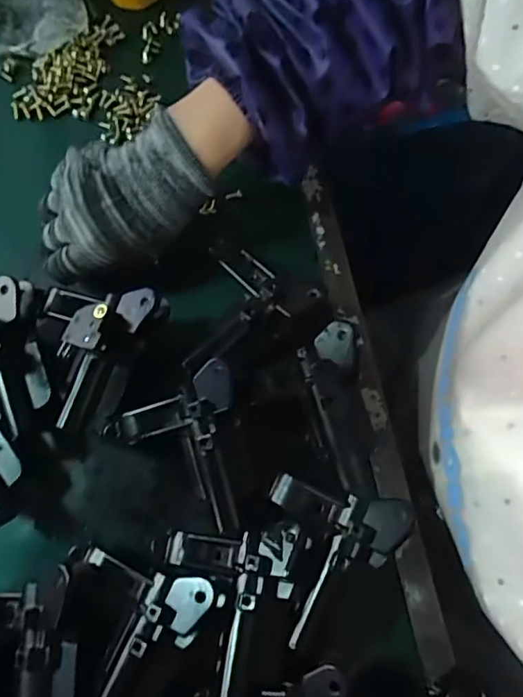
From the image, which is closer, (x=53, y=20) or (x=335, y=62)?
(x=335, y=62)

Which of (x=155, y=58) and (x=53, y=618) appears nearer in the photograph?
(x=53, y=618)

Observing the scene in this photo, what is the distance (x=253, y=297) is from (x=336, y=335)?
0.057 metres

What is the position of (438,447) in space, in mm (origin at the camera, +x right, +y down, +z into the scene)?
(96, 54, 296)

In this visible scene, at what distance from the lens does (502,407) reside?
0.830 ft

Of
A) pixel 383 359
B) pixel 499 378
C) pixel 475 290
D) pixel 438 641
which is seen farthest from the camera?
pixel 383 359

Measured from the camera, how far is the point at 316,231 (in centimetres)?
38.7

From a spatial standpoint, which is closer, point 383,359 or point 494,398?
point 494,398

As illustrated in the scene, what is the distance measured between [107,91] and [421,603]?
1.377 ft

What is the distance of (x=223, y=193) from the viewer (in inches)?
15.35

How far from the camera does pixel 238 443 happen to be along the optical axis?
0.317 metres

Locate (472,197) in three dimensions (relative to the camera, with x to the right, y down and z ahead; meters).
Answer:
(0.262, -0.188, 0.680)

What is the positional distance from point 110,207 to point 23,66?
20.1cm

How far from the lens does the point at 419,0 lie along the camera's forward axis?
277 mm

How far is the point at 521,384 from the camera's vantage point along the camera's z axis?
9.65 inches

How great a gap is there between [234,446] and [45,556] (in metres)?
0.133

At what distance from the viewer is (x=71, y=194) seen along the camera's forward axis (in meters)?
0.311

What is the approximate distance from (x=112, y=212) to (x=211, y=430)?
140mm

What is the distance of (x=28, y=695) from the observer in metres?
0.261

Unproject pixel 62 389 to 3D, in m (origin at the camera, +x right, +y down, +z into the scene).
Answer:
(-0.122, 0.025, 0.319)

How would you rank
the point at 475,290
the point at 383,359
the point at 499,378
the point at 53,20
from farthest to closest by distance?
the point at 383,359, the point at 53,20, the point at 475,290, the point at 499,378

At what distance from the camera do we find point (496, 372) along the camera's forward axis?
257mm

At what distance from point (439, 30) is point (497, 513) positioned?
244 millimetres
